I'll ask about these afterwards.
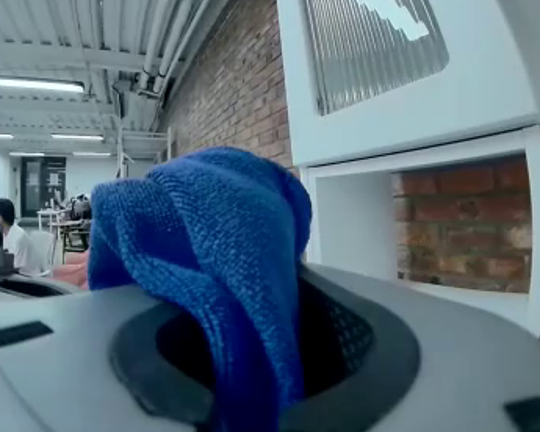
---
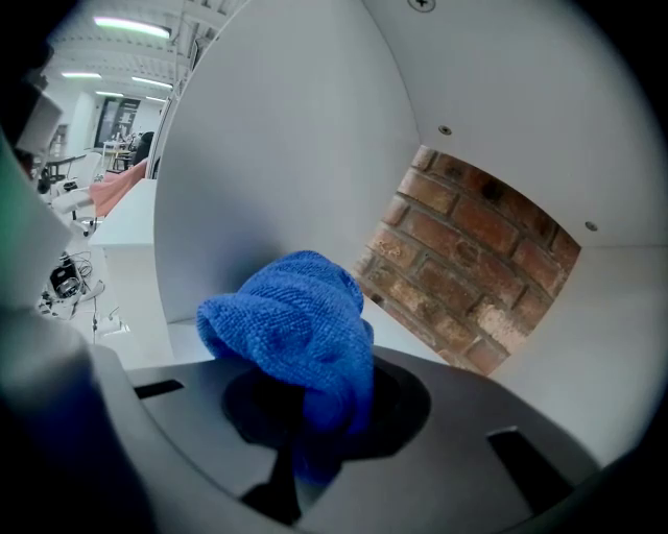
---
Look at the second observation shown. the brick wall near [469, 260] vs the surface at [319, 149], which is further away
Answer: the brick wall near [469, 260]
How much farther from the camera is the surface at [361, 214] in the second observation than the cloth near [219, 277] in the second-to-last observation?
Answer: 9.6 cm
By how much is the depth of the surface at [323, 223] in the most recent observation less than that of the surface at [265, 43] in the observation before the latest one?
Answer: 74.8 cm
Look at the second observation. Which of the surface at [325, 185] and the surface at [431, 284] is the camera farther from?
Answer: the surface at [431, 284]
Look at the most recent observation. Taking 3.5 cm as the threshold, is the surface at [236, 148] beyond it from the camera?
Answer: yes
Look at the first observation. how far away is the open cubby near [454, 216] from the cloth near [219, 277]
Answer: 53.6 cm
